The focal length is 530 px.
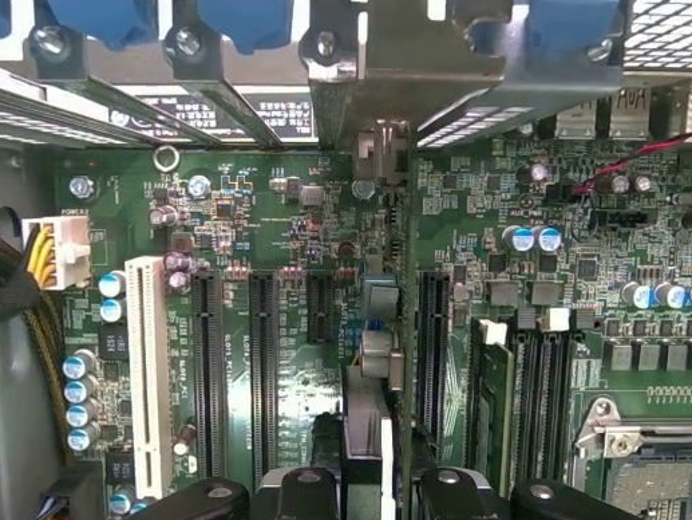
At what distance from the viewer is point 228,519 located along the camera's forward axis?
0.093 metres

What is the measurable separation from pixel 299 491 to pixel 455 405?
0.364 feet

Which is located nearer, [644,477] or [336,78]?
[336,78]

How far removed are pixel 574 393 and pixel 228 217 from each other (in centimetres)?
14.5

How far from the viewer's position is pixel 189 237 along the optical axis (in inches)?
7.35

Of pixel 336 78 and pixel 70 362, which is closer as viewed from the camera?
pixel 336 78

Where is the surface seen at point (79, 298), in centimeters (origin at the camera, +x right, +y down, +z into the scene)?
(-9.6, 1.4, 18.8)

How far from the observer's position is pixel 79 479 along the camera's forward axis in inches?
7.20

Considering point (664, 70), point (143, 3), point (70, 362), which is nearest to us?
point (143, 3)

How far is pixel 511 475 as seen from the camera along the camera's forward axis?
200mm

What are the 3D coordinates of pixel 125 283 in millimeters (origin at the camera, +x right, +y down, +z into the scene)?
(-78, 8, 185)

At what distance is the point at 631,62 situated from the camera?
0.144m

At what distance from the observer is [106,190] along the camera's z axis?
0.603ft

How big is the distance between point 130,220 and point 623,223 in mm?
173

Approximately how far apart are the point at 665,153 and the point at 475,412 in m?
0.115

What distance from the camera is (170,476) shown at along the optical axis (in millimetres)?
192

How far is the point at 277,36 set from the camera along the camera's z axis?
0.235 feet

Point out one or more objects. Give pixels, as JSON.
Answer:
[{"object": "gpu", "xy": [368, 343]}]
